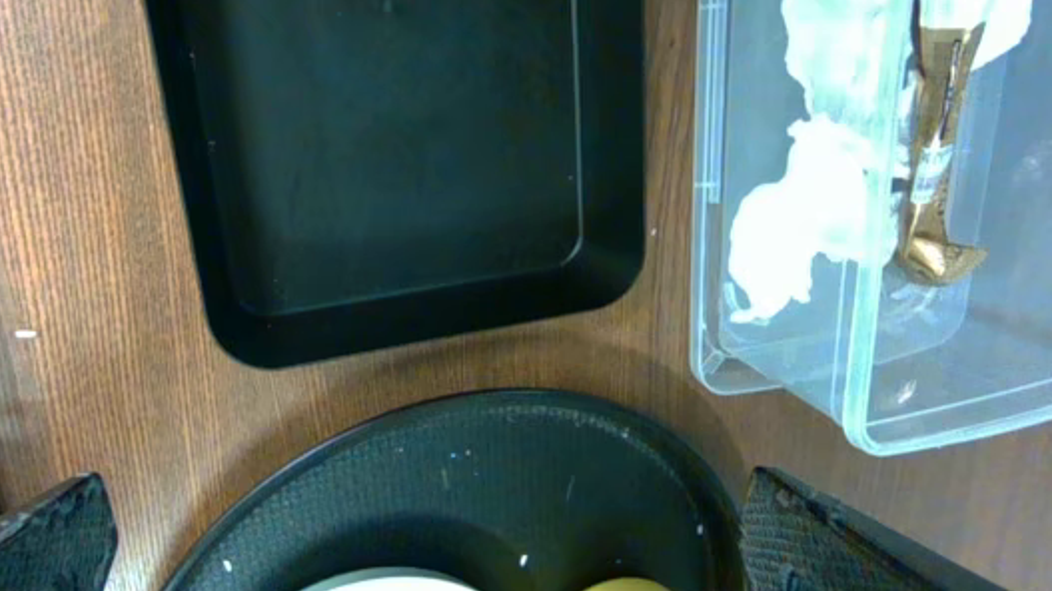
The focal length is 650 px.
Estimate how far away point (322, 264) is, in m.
0.293
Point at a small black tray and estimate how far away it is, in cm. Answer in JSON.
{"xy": [402, 54], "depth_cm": 28.0}
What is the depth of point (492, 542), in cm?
35.4
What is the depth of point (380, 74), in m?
0.279
